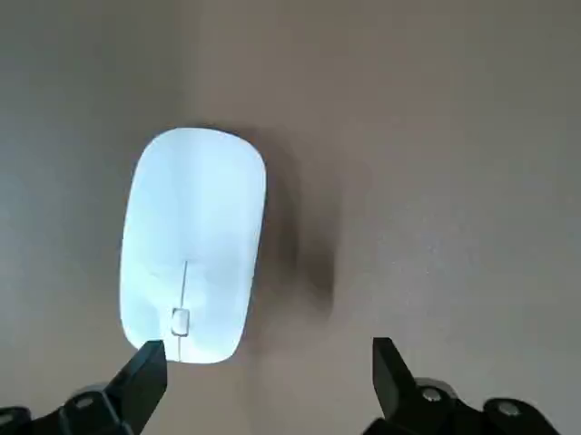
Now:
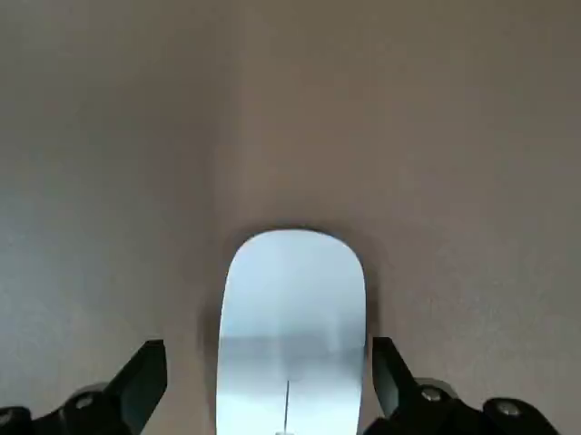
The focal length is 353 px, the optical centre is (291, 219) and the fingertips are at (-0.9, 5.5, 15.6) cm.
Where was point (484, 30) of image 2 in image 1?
out of view
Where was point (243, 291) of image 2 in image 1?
[149, 185]
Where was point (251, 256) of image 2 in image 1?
[160, 152]
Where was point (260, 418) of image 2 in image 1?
[158, 291]
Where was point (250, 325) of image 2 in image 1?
[153, 218]
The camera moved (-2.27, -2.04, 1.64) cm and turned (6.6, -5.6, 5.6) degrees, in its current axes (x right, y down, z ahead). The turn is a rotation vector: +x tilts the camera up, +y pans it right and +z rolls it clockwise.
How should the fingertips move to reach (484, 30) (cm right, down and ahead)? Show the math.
Match in image 1: out of view, so can't triangulate
Depth ≈ 14.7 cm
Right of the camera = (x − centre x) × depth / focal length = (484 − 291) × 14.7 / 353 = 8.0 cm
Down from the camera = (y − centre y) × depth / focal length = (30 − 219) × 14.7 / 353 = -7.9 cm
Offset = (right, down, depth) − fingertips = (8.0, -7.9, 14.7) − (-0.9, 5.5, 15.6) = (8.9, -13.4, -0.9) cm
Between the fingers? no
